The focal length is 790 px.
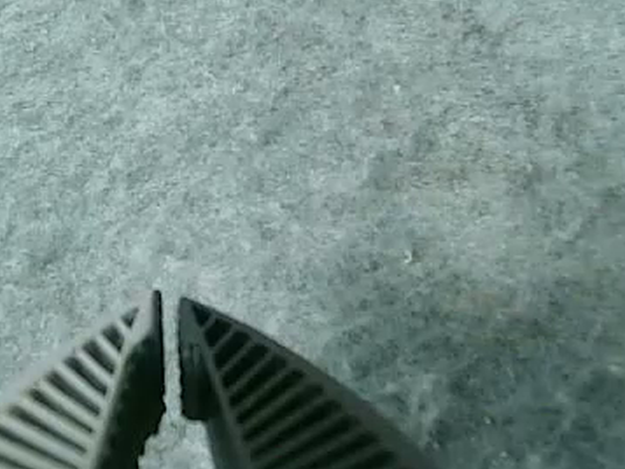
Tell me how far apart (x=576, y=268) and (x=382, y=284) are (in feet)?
0.14

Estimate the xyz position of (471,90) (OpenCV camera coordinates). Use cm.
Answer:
(4.2, -3.8, 21.1)

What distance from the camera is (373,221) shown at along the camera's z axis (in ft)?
0.66

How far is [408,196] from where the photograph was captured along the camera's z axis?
0.20m

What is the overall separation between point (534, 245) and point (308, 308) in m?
0.06

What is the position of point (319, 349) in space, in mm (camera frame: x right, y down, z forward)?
(2, 27, 190)

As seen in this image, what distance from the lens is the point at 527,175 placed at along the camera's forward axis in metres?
0.20

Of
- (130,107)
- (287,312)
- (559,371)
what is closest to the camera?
(559,371)

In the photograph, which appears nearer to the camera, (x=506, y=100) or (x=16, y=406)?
(x=16, y=406)

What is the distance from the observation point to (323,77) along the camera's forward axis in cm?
22.5

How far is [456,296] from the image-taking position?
187 millimetres

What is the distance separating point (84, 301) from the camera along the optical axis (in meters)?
0.21

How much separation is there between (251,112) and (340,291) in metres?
0.06

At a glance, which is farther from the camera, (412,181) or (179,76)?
(179,76)

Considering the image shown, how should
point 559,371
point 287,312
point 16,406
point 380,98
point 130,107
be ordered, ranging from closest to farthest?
point 16,406 < point 559,371 < point 287,312 < point 380,98 < point 130,107

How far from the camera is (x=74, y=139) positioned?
0.24 m

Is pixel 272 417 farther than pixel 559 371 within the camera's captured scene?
No

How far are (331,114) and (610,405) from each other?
3.91 inches

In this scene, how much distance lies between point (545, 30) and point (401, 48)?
3.8 cm

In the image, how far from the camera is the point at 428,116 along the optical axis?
0.691 feet

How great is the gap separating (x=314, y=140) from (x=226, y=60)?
0.04 meters

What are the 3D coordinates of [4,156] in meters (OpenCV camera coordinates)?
(-0.097, -0.024, 0.241)

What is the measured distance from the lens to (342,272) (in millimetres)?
197
